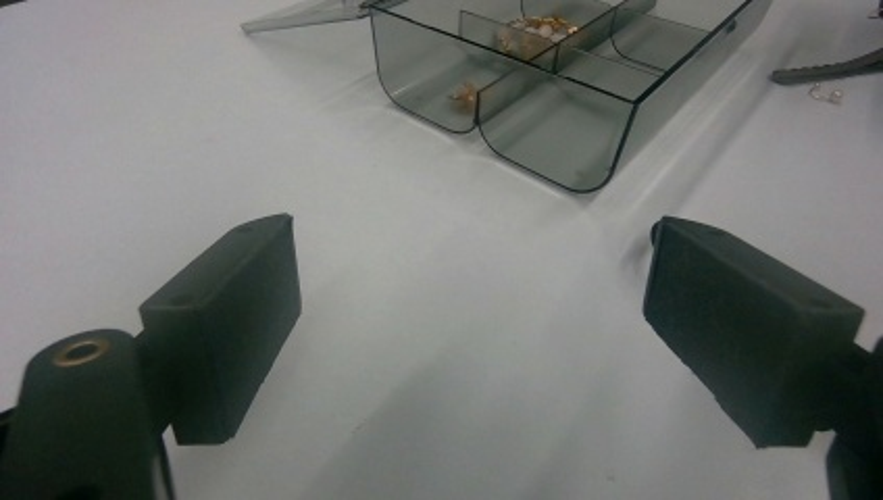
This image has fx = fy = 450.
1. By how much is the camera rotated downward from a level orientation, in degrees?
48
